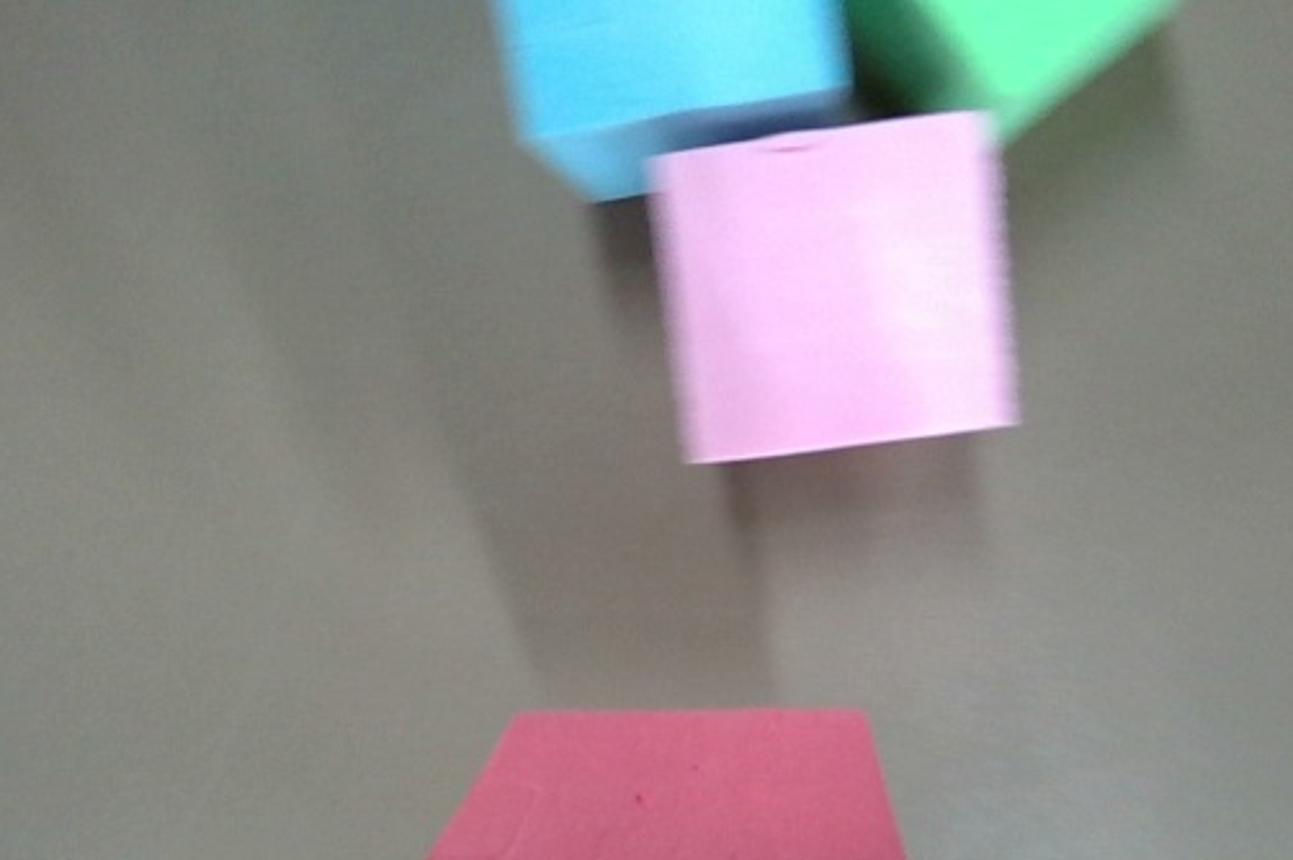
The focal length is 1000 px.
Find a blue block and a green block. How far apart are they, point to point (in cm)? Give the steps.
Blue block: pixel (645, 55), depth ≈ 18.9 cm
Green block: pixel (959, 29), depth ≈ 18.3 cm
Offset across the image ≈ 5.9 cm
Depth offset = 18.9 - 18.3 = 0.6 cm
Total distance = √(offset across the image² + depth offset²) = √(5.9² + 0.6²) = 5.9 cm
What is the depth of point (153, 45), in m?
0.251
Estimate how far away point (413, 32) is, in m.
0.247
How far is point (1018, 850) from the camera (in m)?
0.271
